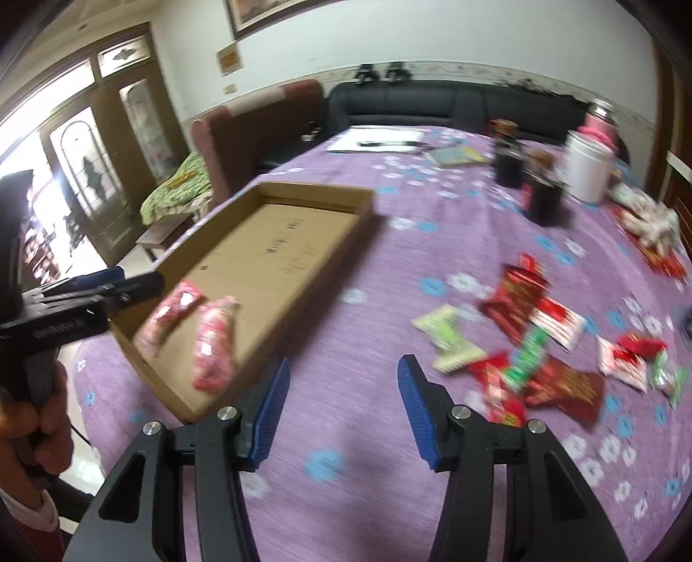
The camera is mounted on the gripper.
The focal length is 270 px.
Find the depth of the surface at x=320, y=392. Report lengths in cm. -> 18.3 cm
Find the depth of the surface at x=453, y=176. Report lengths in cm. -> 38.0 cm
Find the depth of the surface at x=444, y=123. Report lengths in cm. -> 113.2 cm
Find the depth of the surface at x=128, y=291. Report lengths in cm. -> 12.3 cm
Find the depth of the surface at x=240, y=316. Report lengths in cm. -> 24.1 cm
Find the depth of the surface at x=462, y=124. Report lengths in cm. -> 107.6 cm
